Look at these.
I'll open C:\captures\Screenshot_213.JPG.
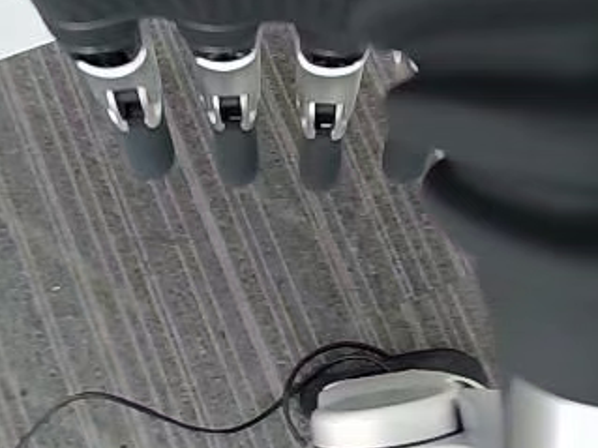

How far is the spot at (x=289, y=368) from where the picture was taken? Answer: Approximately 649 mm.
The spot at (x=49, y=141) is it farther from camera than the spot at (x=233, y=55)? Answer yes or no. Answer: Yes.
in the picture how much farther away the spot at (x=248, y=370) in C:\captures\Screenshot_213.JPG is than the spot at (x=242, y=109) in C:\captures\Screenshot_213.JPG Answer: Approximately 472 mm.
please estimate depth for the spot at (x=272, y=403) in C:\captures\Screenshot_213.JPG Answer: Approximately 640 mm.
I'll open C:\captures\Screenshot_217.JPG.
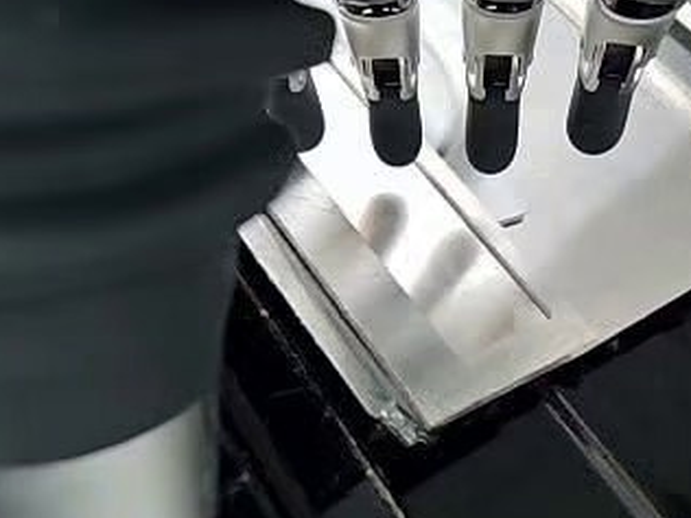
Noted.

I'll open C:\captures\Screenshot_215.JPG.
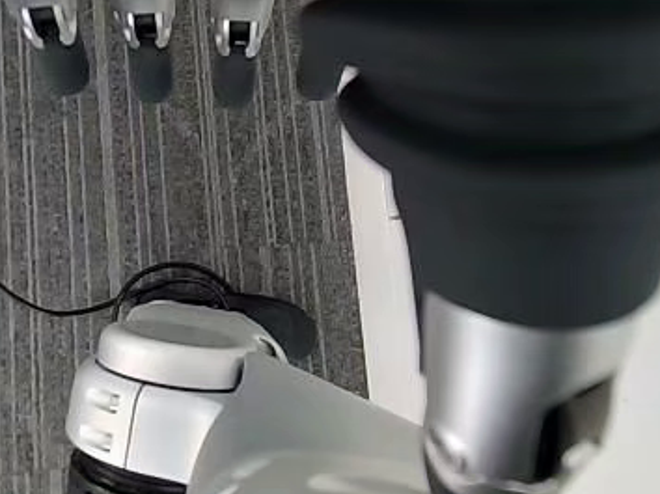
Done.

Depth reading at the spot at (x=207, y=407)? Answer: Approximately 249 mm.
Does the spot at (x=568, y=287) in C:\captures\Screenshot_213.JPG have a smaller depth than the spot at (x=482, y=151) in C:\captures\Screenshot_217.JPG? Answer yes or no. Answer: Yes.
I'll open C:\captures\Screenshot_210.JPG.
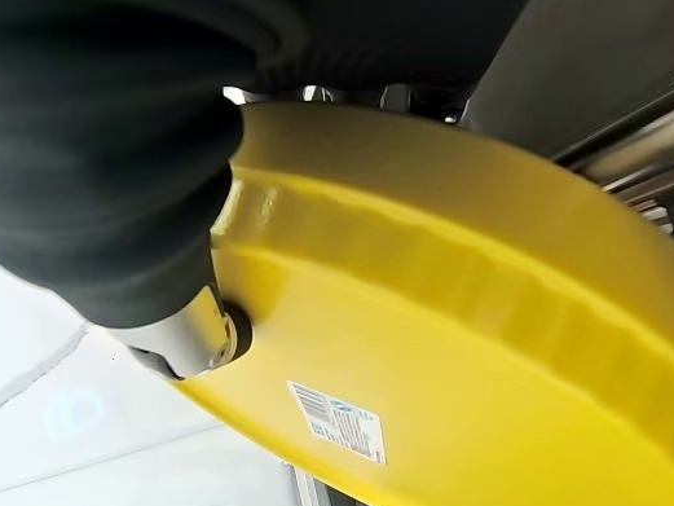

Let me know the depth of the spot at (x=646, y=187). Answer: Approximately 118 mm.
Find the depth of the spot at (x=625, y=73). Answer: Approximately 106 mm.
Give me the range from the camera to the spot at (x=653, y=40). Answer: Approximately 98 mm.
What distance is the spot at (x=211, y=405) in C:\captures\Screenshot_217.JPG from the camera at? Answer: Approximately 64 mm.
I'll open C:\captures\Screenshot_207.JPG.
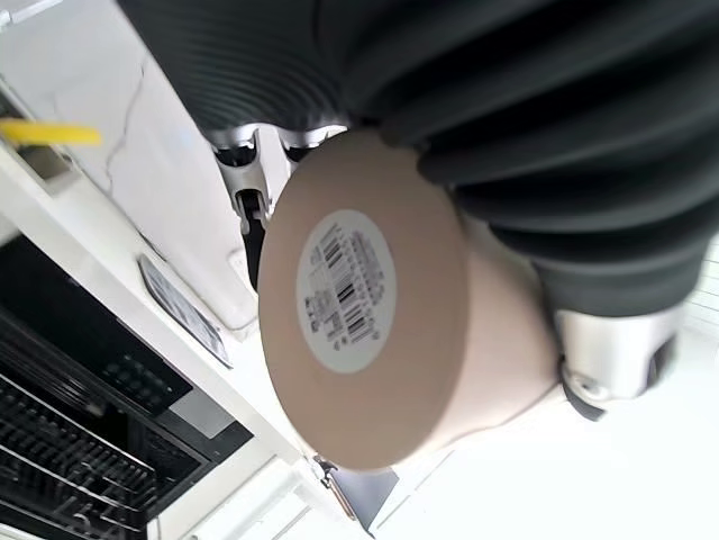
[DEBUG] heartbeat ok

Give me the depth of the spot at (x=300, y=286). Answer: Approximately 96 mm.
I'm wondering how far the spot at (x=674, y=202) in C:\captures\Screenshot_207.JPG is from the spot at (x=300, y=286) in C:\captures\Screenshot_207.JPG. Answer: Approximately 78 mm.
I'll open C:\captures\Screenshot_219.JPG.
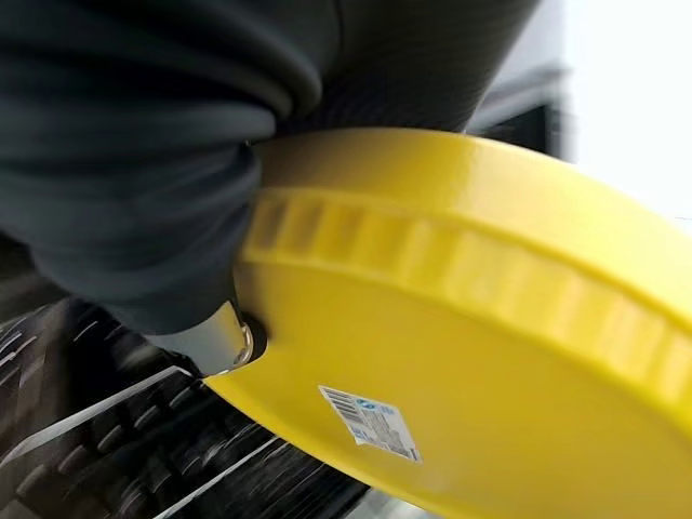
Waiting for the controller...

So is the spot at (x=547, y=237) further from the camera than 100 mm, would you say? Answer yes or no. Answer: No.
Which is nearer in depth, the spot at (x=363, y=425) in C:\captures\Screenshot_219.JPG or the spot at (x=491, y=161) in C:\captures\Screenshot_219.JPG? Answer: The spot at (x=491, y=161) in C:\captures\Screenshot_219.JPG.
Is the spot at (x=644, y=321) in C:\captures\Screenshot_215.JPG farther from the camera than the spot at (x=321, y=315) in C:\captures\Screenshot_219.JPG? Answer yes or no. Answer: Yes.
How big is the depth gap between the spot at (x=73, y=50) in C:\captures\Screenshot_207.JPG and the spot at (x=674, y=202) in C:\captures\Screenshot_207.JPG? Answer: Approximately 747 mm.
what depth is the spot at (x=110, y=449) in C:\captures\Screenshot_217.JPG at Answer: Approximately 56 mm.
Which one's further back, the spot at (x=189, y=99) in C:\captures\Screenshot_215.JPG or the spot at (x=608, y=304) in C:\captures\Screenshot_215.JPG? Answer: The spot at (x=189, y=99) in C:\captures\Screenshot_215.JPG.
